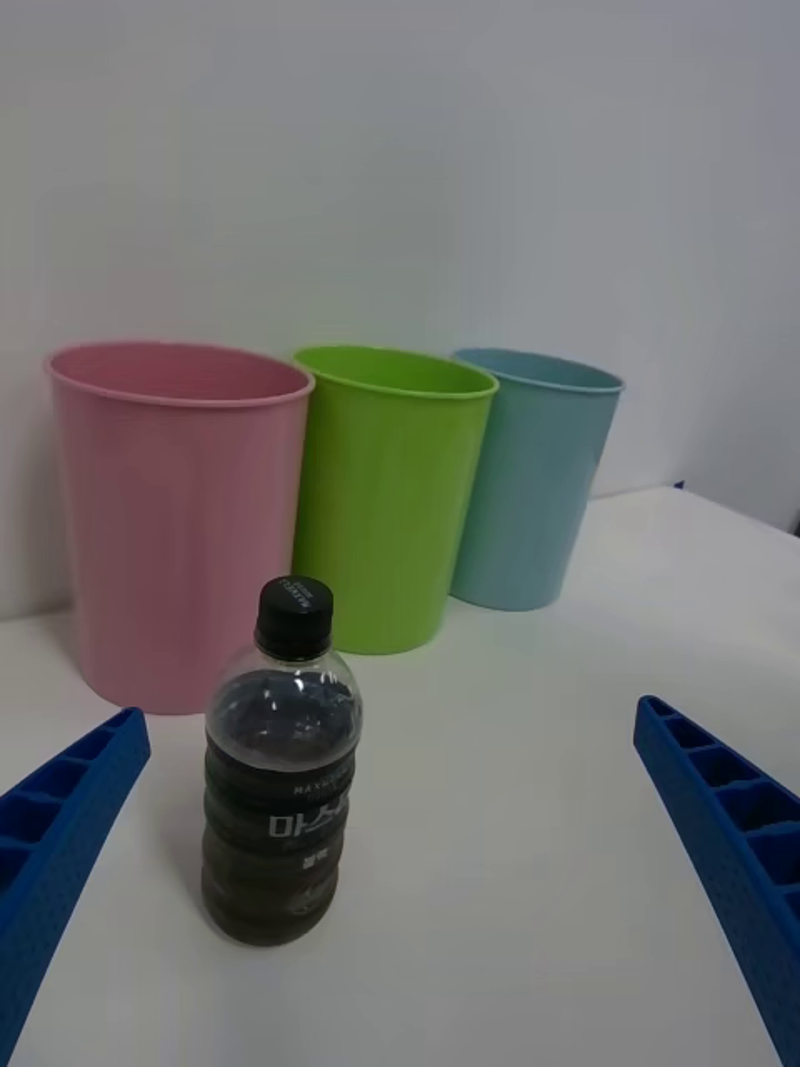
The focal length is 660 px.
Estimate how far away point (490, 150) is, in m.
0.585
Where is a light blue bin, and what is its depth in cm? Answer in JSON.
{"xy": [530, 479], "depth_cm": 57.8}
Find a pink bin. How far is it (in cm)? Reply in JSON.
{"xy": [174, 517], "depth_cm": 38.5}
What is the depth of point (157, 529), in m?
0.387
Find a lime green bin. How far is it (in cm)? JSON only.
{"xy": [385, 494], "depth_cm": 48.2}
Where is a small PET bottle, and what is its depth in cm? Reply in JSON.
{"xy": [282, 774], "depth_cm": 26.3}
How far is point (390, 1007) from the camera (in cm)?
29.1
